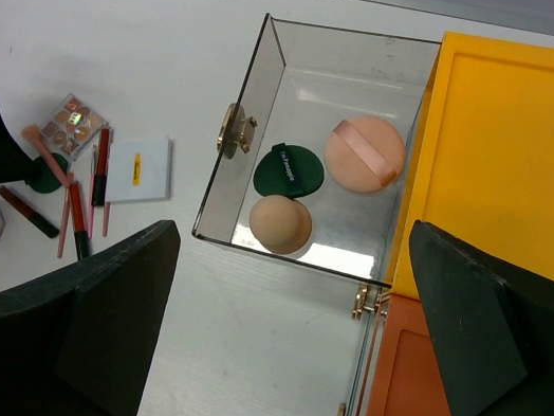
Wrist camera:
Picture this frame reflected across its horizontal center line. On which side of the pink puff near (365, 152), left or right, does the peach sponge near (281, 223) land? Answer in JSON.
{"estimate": "left"}
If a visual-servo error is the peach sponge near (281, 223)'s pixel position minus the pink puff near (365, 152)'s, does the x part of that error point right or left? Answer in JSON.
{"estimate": "left"}
